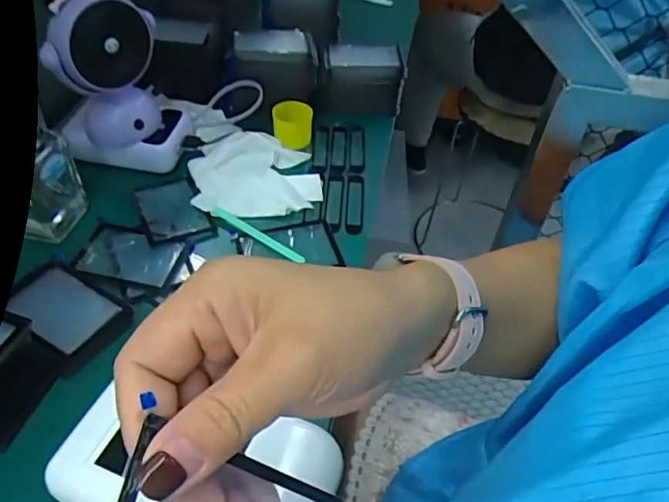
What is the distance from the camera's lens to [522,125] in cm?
116.8

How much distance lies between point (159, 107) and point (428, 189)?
51.02 inches

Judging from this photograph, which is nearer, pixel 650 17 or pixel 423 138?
pixel 650 17

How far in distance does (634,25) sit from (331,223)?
0.265m

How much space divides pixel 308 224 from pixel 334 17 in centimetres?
28.7

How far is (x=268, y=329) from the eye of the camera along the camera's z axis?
178mm

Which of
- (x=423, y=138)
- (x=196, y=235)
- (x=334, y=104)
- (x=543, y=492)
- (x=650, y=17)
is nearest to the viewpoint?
(x=543, y=492)

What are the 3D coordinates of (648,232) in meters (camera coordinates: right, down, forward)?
(0.136, -0.008, 0.240)

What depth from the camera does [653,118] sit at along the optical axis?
1.169 ft

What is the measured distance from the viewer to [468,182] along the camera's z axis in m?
1.777

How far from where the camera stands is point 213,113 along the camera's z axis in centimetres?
57.6

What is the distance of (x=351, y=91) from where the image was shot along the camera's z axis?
58.9 cm

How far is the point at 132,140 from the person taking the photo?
49.6 cm

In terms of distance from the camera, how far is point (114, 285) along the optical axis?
42.6cm

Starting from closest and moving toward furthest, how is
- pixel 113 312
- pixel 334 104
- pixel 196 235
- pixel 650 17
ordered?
pixel 650 17 → pixel 113 312 → pixel 196 235 → pixel 334 104

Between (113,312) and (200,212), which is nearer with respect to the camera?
(113,312)

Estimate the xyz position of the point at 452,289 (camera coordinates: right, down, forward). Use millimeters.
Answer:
(51, 17, 239)

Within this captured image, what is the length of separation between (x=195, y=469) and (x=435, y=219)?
1.543 metres

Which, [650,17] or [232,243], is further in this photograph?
[232,243]

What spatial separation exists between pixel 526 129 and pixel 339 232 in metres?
0.823

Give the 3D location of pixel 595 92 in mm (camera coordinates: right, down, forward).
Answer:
(161, -98, 340)

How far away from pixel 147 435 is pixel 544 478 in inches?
5.54

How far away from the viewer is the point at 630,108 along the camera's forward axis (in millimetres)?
348
